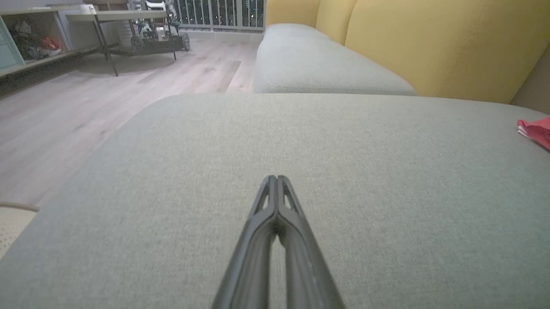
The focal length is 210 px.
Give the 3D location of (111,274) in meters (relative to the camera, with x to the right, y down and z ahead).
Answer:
(-0.133, 0.091, 0.165)

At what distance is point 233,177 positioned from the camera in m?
0.242

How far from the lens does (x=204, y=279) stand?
167mm

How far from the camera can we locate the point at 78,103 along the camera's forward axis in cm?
127.7

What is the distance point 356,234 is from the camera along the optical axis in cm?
19.9

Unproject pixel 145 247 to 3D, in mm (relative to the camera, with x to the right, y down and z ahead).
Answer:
(-114, 74, 181)

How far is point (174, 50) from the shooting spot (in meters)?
2.417

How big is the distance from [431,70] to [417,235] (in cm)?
74.4

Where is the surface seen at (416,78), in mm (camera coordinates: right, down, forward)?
(528, -318, 765)

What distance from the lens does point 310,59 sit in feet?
2.734

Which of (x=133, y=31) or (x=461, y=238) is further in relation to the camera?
(x=133, y=31)

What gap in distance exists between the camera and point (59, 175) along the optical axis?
76.0 cm

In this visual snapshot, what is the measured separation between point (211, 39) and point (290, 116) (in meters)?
3.830

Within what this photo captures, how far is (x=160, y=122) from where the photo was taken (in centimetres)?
35.3

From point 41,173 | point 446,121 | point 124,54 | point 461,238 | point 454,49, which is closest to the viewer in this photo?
point 461,238

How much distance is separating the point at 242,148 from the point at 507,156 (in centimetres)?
40.2

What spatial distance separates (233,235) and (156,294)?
7.3 cm

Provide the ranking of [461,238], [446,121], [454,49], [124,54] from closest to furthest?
[461,238] → [446,121] → [454,49] → [124,54]

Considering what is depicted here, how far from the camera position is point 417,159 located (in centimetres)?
27.8

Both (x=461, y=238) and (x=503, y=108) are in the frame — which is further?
(x=503, y=108)

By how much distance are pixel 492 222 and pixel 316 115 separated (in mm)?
267

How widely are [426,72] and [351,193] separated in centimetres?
74.5

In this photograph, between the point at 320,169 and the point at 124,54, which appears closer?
the point at 320,169
